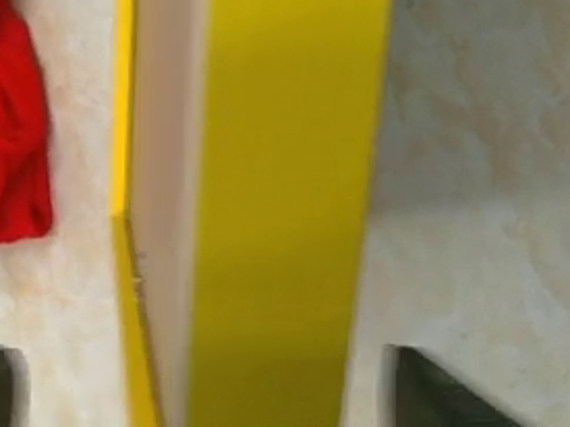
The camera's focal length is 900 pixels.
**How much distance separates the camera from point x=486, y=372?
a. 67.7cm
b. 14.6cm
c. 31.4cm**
c. 31.4cm

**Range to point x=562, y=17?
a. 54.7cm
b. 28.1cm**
b. 28.1cm

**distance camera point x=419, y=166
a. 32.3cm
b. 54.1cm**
a. 32.3cm

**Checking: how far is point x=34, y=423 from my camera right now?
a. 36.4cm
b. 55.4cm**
b. 55.4cm

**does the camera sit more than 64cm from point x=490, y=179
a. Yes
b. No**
b. No

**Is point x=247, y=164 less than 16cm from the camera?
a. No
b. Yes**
b. Yes

